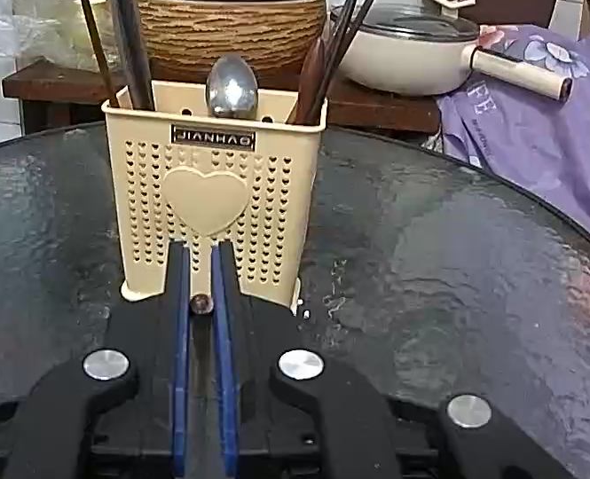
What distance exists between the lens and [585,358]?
38.7 centimetres

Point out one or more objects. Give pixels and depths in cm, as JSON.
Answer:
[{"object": "wooden basin", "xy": [232, 27], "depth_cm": 86.0}, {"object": "pan", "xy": [410, 53], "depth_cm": 85.1}]

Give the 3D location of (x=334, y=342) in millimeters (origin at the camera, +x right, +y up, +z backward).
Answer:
(31, -77, -400)

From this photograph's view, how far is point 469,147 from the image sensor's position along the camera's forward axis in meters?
0.879

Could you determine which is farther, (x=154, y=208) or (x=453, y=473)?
(x=154, y=208)

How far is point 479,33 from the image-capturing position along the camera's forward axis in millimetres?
983

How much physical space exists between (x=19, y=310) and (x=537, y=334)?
1.336 ft

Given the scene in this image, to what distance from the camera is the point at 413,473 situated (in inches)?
3.04

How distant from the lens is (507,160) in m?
0.843

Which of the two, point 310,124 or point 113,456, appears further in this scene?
point 310,124

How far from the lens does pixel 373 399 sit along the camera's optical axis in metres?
0.082

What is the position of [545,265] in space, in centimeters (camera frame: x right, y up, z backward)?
(24.7, -3.7, -50.0)

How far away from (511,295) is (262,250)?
23.5 cm

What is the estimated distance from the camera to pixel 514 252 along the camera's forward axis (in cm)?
52.1

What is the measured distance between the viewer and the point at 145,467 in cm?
7.2

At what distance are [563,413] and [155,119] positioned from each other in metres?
0.347

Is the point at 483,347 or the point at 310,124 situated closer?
the point at 310,124

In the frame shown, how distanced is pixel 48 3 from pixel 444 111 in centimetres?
77.9
